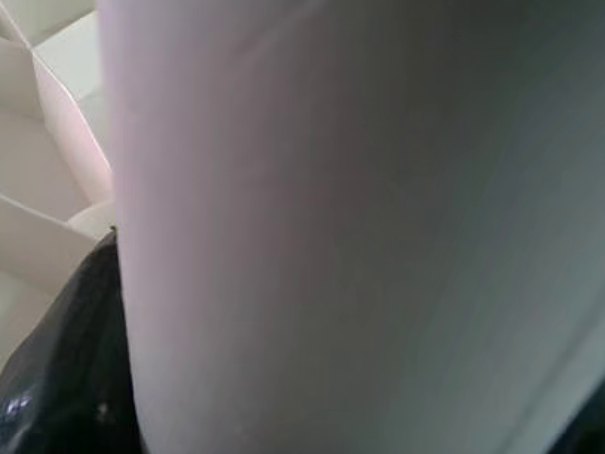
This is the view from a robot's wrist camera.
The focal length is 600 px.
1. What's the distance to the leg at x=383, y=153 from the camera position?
4.6cm
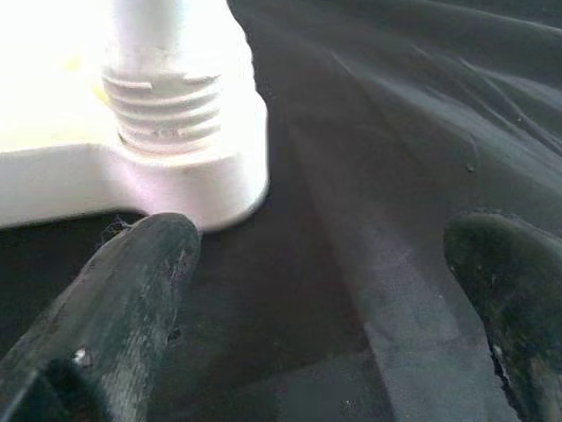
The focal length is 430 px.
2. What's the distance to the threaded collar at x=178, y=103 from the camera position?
12.1cm
